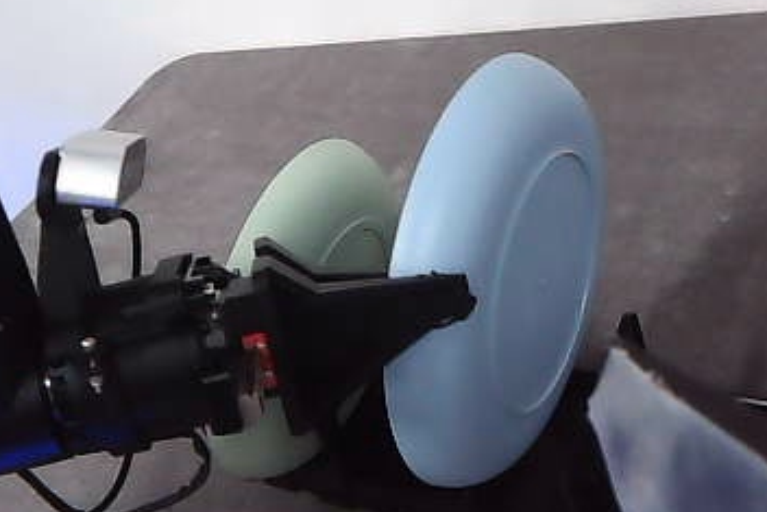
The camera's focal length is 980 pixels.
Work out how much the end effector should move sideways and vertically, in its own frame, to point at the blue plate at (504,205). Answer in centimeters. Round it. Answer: right by 9 / down by 8
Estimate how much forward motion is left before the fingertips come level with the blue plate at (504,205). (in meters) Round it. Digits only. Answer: 0.25
